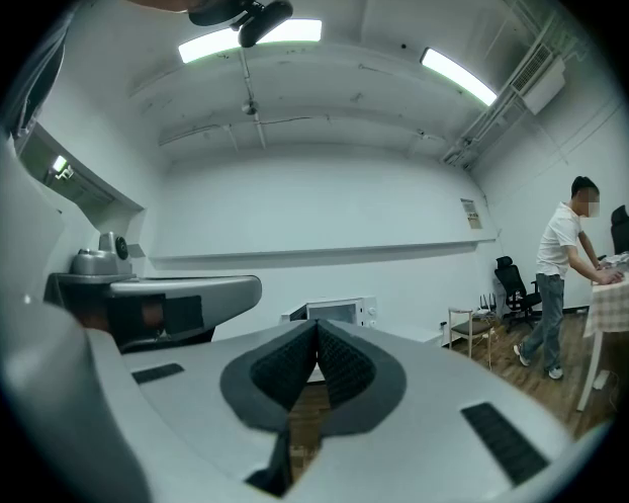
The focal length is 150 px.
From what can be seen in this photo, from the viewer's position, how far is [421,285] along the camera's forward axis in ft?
5.312

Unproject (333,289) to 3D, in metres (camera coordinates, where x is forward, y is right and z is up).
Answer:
(1.590, 0.197, -0.408)

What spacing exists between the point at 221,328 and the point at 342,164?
2454mm

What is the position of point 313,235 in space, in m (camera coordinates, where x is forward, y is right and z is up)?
(1.583, -0.006, 0.168)

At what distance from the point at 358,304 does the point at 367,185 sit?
1508 mm

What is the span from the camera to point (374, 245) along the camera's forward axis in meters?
1.577

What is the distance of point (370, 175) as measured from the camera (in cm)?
180.4

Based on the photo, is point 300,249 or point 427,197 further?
point 427,197

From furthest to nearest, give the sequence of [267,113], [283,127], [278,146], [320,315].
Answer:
[278,146] > [283,127] > [267,113] > [320,315]

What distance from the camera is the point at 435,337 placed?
0.587 metres

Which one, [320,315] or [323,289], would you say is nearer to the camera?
[320,315]

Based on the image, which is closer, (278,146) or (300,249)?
(300,249)

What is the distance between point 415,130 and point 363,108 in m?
0.774

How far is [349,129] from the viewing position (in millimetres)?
1710

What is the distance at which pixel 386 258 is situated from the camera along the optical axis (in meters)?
1.687

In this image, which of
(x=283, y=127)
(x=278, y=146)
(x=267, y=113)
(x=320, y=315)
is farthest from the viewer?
(x=278, y=146)

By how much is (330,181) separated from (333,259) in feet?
3.092

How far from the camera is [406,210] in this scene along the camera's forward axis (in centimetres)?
170.4

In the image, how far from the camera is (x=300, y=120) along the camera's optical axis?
1585mm

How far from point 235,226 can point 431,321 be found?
2.577 m

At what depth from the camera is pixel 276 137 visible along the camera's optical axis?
1.774 m

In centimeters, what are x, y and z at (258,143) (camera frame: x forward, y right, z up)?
(180.1, -79.2, 150.6)

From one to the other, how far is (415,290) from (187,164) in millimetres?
3674
